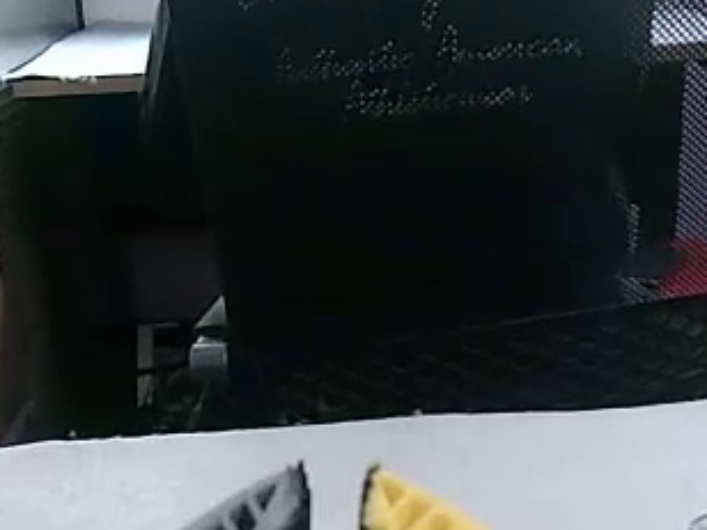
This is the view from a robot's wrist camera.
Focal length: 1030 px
Straight-line distance, pixel [407, 242] to pixel [354, 499]? (Unit: meters) Format: JSON

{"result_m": 0.307}

In terms of distance to the camera, which is greater: pixel [242, 95] or pixel [517, 430]? Format: JSON

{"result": "pixel [242, 95]"}

How far off is pixel [526, 79] from pixel [226, 478]? (Unit: meters) Format: JSON

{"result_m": 0.343}

quick check: pixel [226, 478] or pixel [407, 242] closer to cam? Format: JSON

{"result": "pixel [226, 478]"}

Is pixel [471, 225] at less than 0.3 m from the camera? Format: JSON

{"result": false}

